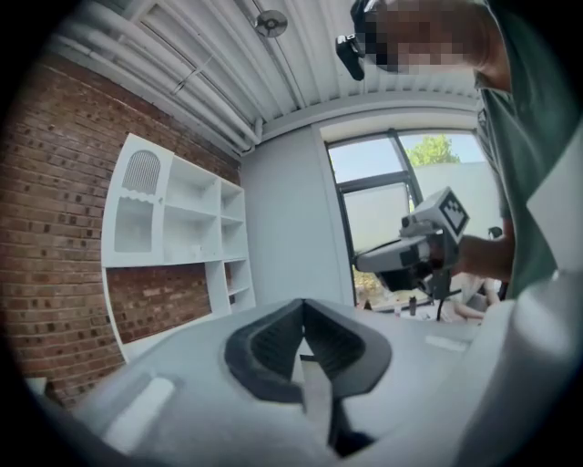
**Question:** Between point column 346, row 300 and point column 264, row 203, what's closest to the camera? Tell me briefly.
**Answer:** Closer: point column 346, row 300

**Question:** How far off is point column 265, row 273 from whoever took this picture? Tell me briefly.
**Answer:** It's roughly 1.37 metres from the lens.

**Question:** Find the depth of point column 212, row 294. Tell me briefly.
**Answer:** About 0.89 metres from the camera.

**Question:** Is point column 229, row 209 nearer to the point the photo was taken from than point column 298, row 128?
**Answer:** Yes

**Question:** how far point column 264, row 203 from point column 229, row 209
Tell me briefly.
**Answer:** Somewhere around 0.38 metres.

